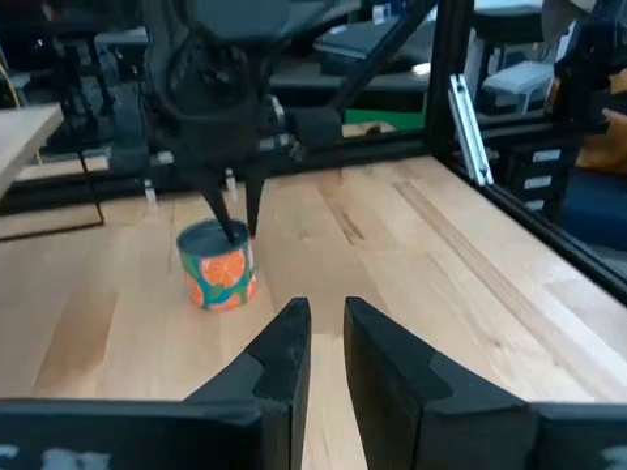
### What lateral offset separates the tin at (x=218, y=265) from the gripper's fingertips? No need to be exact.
left by 6 cm

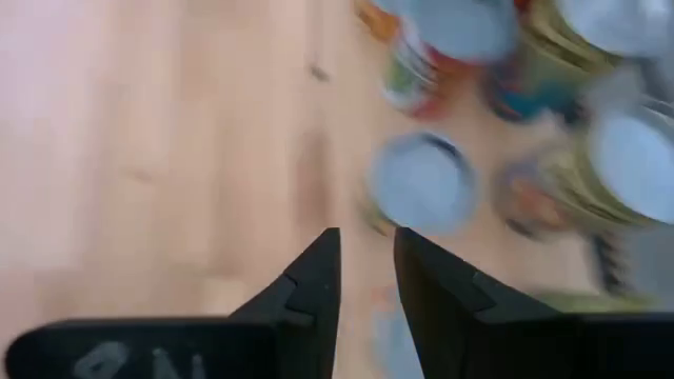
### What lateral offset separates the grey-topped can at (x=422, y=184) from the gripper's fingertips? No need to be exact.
right by 4 cm

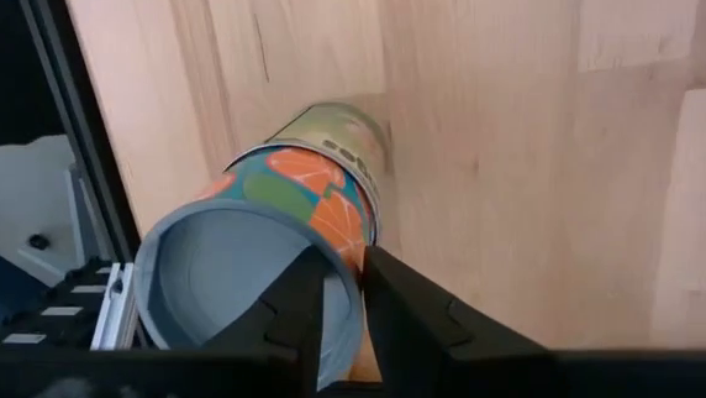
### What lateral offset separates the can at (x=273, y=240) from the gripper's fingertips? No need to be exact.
left by 2 cm

